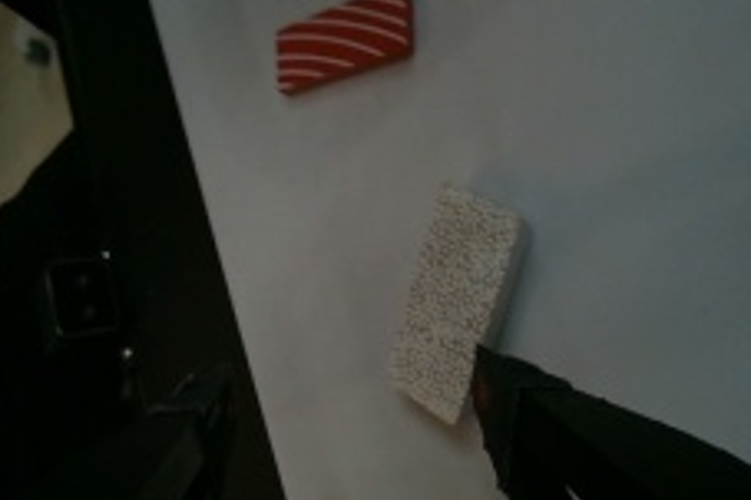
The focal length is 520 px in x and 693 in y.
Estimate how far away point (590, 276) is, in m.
0.213
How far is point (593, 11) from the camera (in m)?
0.211
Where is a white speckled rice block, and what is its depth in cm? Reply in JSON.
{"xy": [464, 279], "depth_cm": 22.2}
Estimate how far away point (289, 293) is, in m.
0.295
